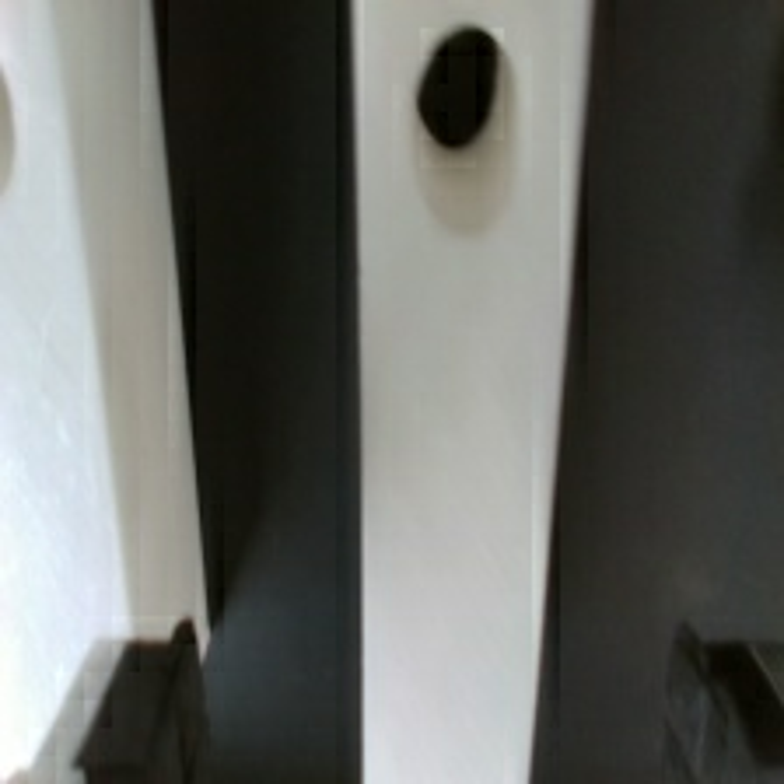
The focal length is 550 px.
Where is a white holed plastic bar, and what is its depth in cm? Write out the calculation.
Pixel: (467, 253)
Opposite edges: (362, 392), (561, 392)
Size in the image = 561 − 362 = 199 px
Physical size ≈ 3.1 cm
Depth = focal length × physical size / size in the image = 550 × 3.1 / 199 = 8.6 cm
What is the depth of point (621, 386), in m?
0.11
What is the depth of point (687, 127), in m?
0.10
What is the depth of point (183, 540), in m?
0.12
